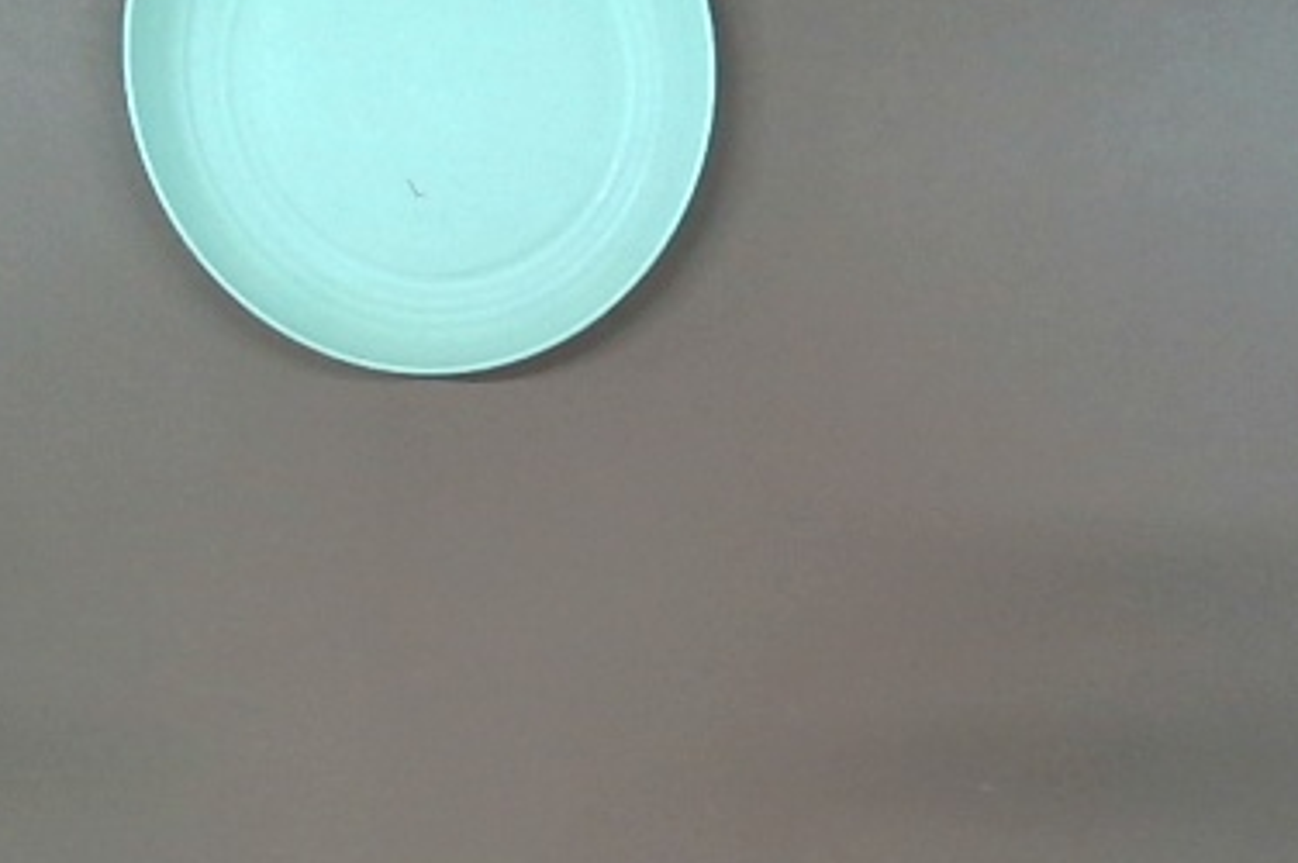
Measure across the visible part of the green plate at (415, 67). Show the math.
Real size ≈ 23.0 cm
Opposite edges: (122, 72), (716, 72)
Apparent size = 716 − 122 = 594 px
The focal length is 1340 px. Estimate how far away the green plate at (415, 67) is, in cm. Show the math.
Distance = focal length × real size / apparent size = 1340 × 23.0 / 594 = 51.9 cm
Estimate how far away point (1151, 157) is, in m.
0.541
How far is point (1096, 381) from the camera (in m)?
0.565
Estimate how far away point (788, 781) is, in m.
0.614
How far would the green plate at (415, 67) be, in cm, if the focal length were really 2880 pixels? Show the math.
Distance = focal length × real size / apparent size = 2880 × 23.0 / 594 = 111.5 cm
